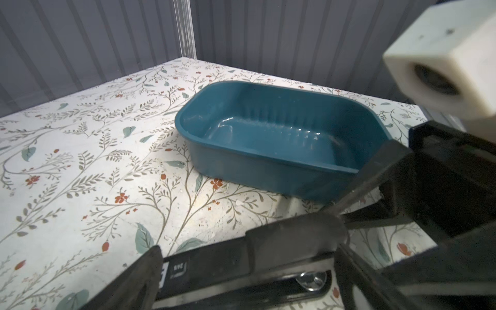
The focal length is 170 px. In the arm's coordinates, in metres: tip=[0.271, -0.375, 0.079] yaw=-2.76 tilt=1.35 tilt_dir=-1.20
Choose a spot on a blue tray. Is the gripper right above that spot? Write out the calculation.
Blue tray: at (288, 141)
Where the gripper would land: (246, 265)
Offset right in the image ≈ 0.070 m
Offset up in the image ≈ 0.188 m
Image right, in the arm's axes = (cos(yaw), sin(yaw)) = (cos(-2.76), sin(-2.76)) = (-0.928, -0.372)
Image up, in the arm's axes = (-sin(yaw), cos(yaw)) = (0.372, -0.928)
Move = offset right · image right + offset up · image up = 0.070 · (-0.928, -0.372) + 0.188 · (0.372, -0.928) = (0.005, -0.201) m
New position = tip + move = (0.271, -0.375) + (0.005, -0.201) = (0.276, -0.576) m
Distance to move = √(0.005² + (-0.201)²) = 0.201 m
Lined up (within 0.02 m)? 0.201 ≥ 0.02, so no
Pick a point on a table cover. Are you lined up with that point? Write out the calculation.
Table cover: at (106, 192)
Where the gripper would land: (246, 265)
Offset right in the image ≈ -0.159 m
Offset up in the image ≈ 0.091 m
Image right, in the arm's axes = (cos(yaw), sin(yaw)) = (cos(-2.76), sin(-2.76)) = (-0.928, -0.372)
Image up, in the arm's axes = (-sin(yaw), cos(yaw)) = (0.372, -0.928)
Move = offset right · image right + offset up · image up = -0.159 · (-0.928, -0.372) + 0.091 · (0.372, -0.928) = (0.181, -0.025) m
New position = tip + move = (0.271, -0.375) + (0.181, -0.025) = (0.452, -0.400) m
Distance to move = √(0.181² + (-0.025)²) = 0.183 m
Lined up (within 0.02 m)? 0.183 ≥ 0.02, so no
